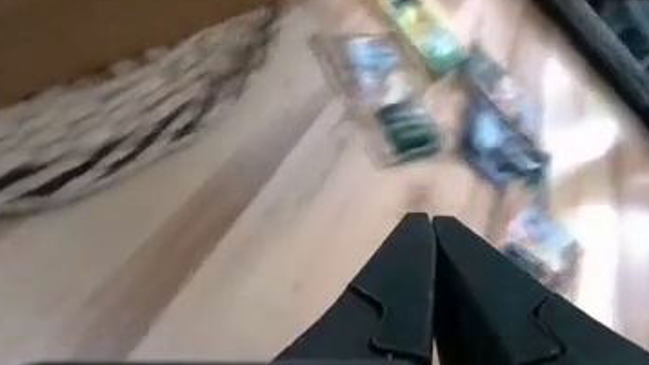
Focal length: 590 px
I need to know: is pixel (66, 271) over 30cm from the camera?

no

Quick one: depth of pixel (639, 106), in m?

approximately 0.600m

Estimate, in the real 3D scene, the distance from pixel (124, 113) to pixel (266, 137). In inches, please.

approximately 2.3in

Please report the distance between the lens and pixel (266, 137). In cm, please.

approximately 23.5cm

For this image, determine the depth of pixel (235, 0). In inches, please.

approximately 9.1in

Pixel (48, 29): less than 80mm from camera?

no

